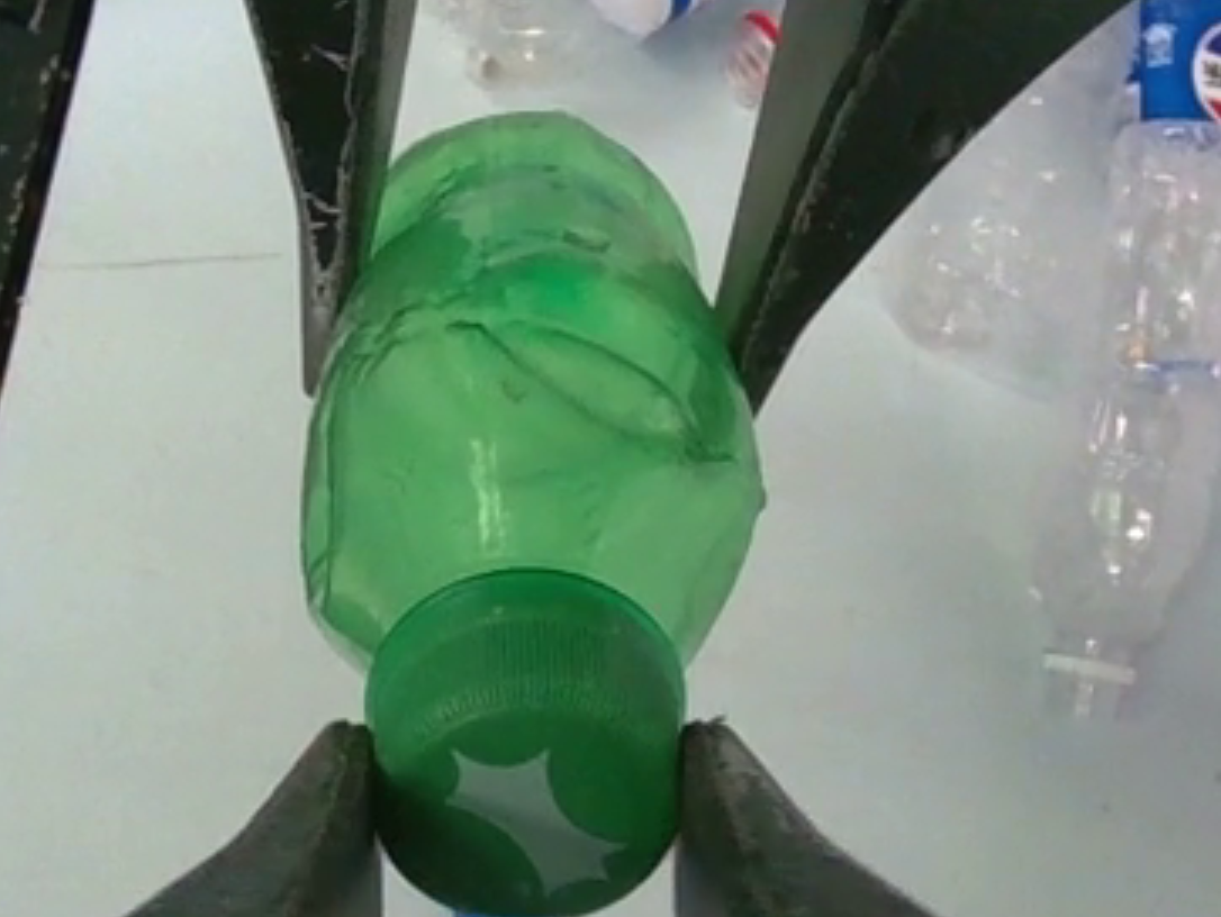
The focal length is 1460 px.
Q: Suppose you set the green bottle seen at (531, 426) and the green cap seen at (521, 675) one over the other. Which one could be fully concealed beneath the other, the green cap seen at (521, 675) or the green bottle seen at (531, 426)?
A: The green cap.
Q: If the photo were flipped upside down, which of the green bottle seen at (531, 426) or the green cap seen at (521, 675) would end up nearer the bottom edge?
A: The green bottle.
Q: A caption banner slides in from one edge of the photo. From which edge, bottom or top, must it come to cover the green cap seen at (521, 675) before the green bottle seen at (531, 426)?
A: Bottom.
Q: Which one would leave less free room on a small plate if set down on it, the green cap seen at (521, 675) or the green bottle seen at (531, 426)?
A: The green bottle.
